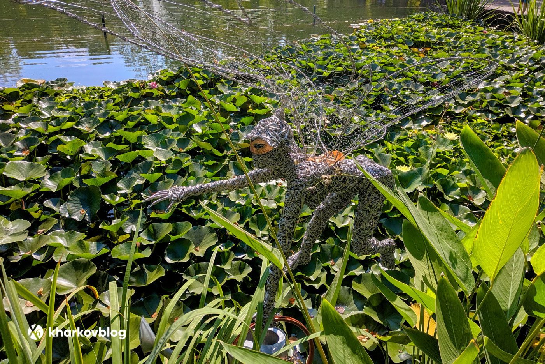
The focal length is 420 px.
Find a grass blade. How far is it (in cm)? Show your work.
Pixel: (339, 273)
Edge pixels: (331, 303), (351, 225)
Apparent span = √((351 - 331)² + (303 - 225)²) = 81 px
Actual span ≈ 22.7 cm
Distance from the camera = focal length × actual span / apparent span = 420 × 22.7 / 81 = 117.7 cm
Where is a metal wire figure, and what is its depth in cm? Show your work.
Pixel: (301, 191)
Edge pixels: (155, 193), (395, 243)
Apparent span = √((395 - 155)² + (243 - 193)²) = 245 px
Actual span ≈ 87.3 cm
Distance from the camera = focal length × actual span / apparent span = 420 × 87.3 / 245 = 149.7 cm
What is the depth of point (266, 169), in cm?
154.3
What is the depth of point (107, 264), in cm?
193.3
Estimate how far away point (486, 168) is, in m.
1.27
